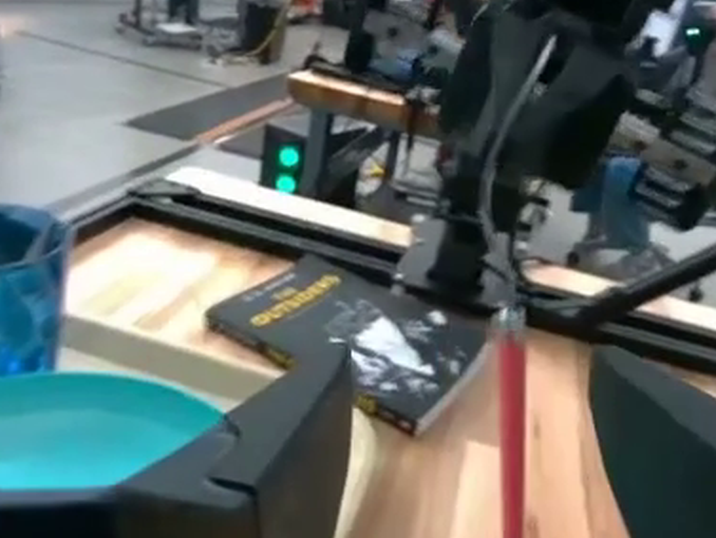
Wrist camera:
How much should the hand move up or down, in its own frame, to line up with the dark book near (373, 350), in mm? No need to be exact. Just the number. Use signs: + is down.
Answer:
185
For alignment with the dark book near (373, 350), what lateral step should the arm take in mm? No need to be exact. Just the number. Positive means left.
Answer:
61
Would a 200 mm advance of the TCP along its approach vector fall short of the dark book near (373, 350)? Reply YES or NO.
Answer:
YES
